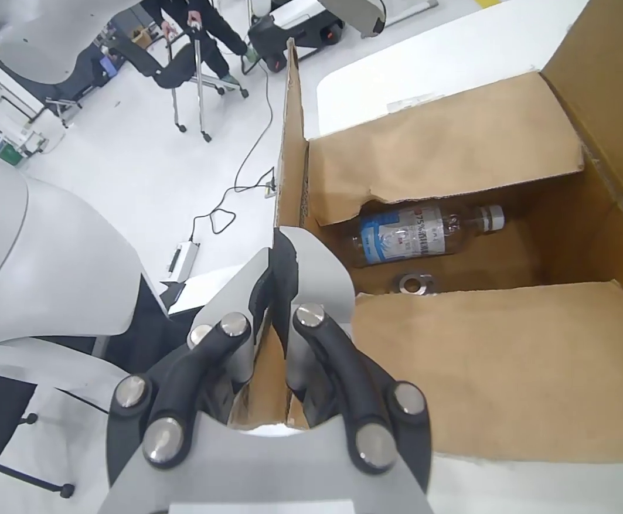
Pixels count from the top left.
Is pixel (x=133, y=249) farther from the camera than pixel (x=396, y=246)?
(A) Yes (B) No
A
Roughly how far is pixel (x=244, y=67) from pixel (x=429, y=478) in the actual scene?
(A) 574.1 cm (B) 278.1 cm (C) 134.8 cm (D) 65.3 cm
B
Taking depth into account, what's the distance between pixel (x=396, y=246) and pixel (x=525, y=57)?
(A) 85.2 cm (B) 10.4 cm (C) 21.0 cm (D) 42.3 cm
D
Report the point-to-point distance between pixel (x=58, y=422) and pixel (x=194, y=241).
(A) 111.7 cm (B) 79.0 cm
A
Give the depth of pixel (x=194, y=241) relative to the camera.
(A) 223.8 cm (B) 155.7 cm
B
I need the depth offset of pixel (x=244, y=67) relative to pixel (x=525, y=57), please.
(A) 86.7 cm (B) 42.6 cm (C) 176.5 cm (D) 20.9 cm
C
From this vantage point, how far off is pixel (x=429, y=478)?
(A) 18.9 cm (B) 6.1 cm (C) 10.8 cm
B
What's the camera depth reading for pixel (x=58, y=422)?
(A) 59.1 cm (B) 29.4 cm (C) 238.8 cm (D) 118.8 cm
D
